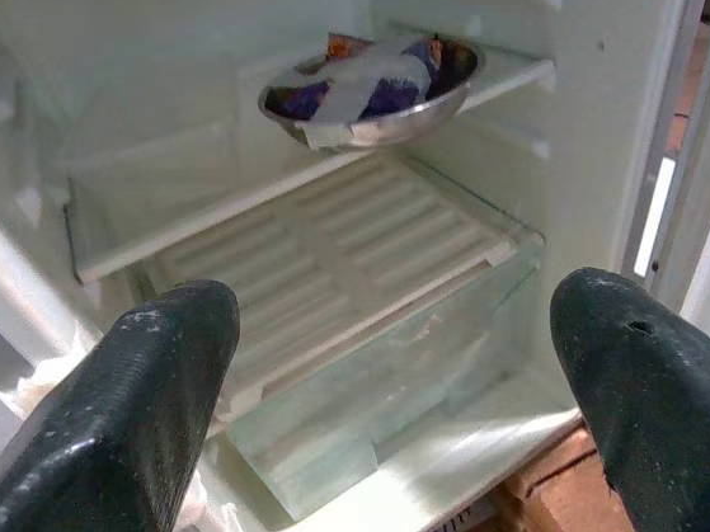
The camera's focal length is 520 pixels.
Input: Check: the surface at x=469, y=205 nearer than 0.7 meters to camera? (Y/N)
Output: Y.
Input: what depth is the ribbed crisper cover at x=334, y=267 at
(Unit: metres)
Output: Roughly 0.520 meters.
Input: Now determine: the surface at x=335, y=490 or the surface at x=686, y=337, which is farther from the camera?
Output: The surface at x=335, y=490.
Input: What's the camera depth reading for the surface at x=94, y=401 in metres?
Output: Roughly 0.060 meters.
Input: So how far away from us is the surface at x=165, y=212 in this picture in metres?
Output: Roughly 0.354 meters.
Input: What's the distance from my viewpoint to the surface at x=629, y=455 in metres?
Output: Roughly 0.075 meters.
